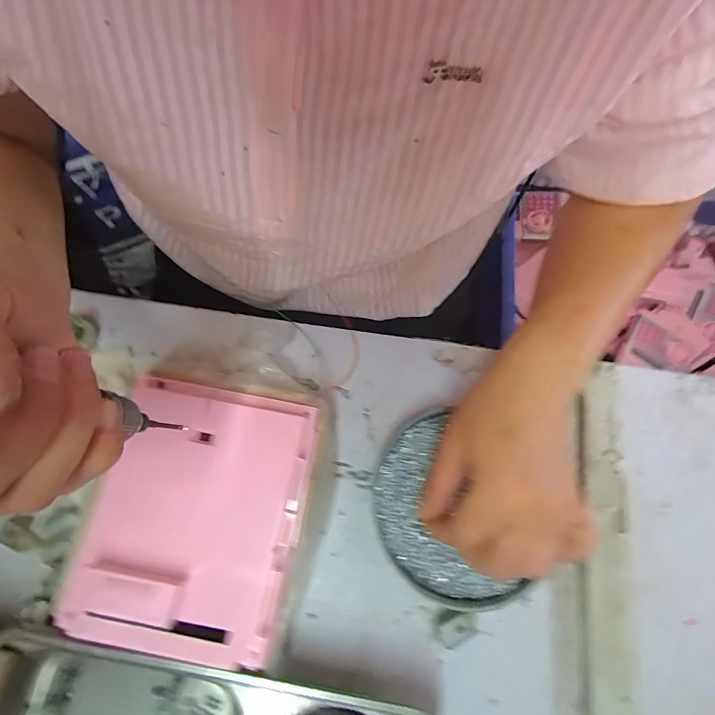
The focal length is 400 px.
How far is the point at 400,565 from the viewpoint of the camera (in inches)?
11.31

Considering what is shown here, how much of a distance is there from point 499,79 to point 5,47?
222mm

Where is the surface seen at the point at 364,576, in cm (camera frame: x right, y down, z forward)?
(0.5, 16.4, 30.2)

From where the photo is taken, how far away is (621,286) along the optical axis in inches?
10.77

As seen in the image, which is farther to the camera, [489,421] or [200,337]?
[200,337]

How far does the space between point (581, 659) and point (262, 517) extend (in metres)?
0.24

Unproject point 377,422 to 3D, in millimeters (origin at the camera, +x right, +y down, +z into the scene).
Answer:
(16, 53, 331)

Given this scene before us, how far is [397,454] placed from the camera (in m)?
0.31

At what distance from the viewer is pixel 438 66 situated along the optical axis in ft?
0.63

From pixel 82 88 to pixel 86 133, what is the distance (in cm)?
2.0

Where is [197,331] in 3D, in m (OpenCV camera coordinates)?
(-0.138, -0.022, 0.349)

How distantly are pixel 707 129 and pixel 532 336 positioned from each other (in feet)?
0.49

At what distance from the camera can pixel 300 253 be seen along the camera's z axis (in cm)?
29.2

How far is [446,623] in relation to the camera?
0.28m

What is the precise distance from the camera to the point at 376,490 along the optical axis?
298 millimetres

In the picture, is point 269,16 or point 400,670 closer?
point 269,16

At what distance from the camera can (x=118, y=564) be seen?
0.24 metres

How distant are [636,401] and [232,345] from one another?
339mm

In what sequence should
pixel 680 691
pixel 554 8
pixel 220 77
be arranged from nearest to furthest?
pixel 554 8 → pixel 220 77 → pixel 680 691

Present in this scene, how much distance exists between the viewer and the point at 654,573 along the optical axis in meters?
0.30

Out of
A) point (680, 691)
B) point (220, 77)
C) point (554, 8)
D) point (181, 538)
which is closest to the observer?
point (554, 8)

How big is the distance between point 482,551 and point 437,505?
3.7 cm

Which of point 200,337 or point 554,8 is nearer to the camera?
point 554,8
